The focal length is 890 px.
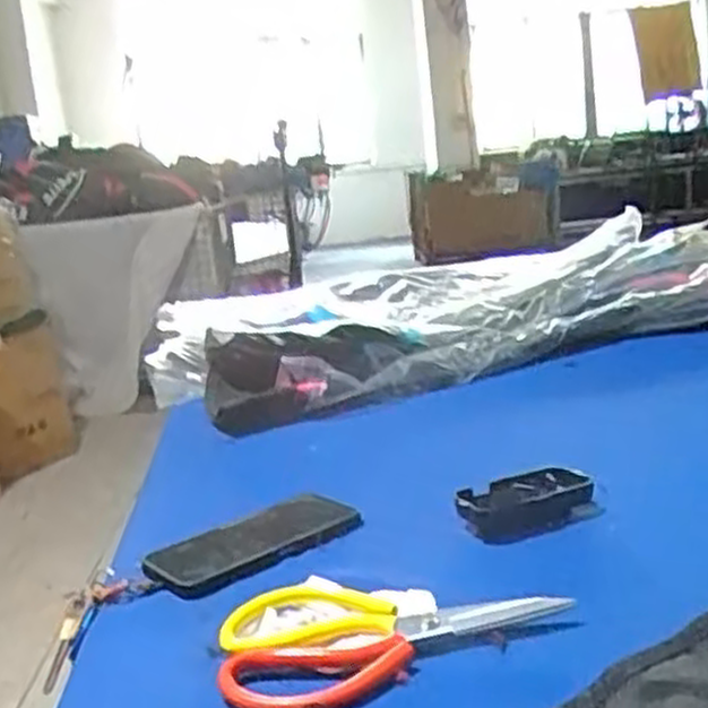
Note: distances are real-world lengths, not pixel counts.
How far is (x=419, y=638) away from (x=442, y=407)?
1.882 feet

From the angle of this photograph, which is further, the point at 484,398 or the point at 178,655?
the point at 484,398

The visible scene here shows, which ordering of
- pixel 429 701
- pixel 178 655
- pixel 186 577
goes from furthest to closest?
pixel 186 577
pixel 178 655
pixel 429 701

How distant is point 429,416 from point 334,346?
0.148m

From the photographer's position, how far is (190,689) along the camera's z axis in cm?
52.3

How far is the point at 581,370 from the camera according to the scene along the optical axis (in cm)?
118.2

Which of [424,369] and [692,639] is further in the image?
[424,369]

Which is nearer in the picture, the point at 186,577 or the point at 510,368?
the point at 186,577

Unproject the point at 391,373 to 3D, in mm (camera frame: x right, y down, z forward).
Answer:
(48, 25, 1120)

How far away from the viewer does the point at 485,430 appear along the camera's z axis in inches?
40.85

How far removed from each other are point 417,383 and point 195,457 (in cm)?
29.0

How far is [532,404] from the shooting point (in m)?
1.076

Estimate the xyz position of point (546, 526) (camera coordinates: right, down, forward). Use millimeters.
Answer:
(147, 131, 678)

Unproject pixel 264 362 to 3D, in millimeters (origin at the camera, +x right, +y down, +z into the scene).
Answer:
(-117, 11, 1153)

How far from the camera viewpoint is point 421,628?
0.538m

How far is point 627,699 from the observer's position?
0.465 metres

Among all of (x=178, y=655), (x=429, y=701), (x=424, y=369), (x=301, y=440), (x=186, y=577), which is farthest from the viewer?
(x=424, y=369)

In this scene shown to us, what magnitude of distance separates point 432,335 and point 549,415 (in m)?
0.226

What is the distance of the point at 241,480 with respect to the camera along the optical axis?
0.999 metres

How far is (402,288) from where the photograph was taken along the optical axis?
1.489m

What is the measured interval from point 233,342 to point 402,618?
27.96 inches

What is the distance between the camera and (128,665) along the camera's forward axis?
1.840ft

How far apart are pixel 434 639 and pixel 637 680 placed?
116 millimetres
